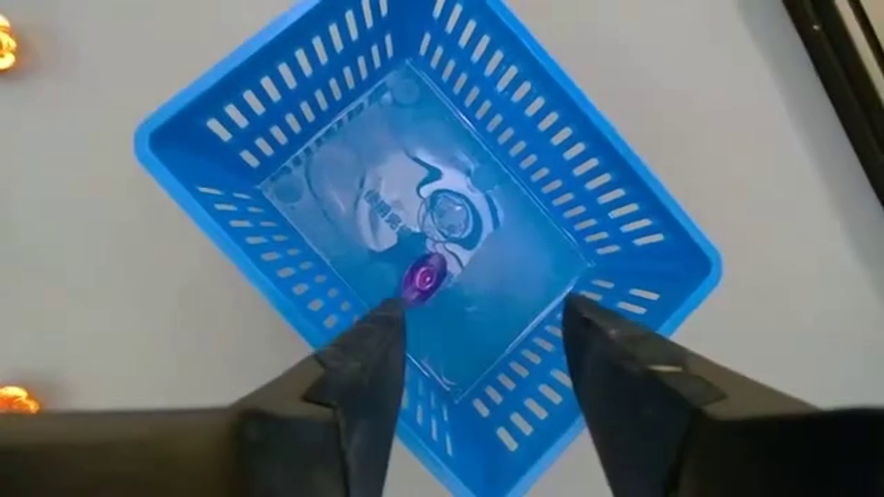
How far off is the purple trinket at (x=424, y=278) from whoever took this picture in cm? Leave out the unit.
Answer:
18.8
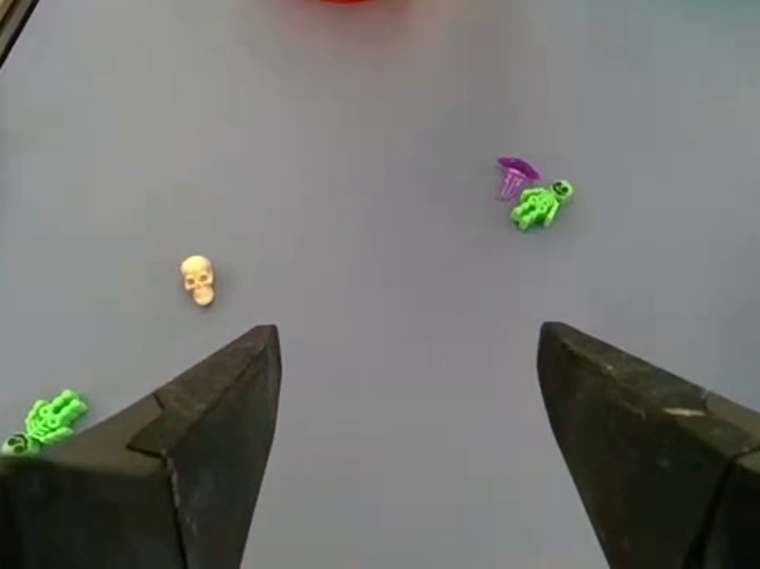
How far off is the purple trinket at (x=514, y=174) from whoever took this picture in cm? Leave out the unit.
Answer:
29.0
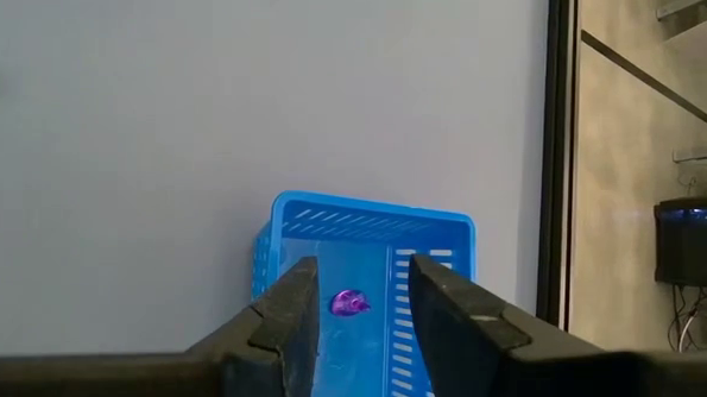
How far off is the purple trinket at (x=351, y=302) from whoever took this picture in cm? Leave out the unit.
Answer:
21.7
